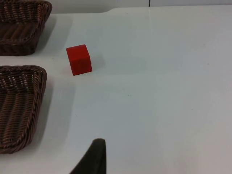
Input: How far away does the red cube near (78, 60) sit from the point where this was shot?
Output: It's 51.1 centimeters away.
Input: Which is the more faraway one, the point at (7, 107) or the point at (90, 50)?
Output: The point at (90, 50), I'd say.
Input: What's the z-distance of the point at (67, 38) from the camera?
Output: It's roughly 64.0 centimeters from the lens.
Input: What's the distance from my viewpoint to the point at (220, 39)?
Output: 61.2 centimeters or so.
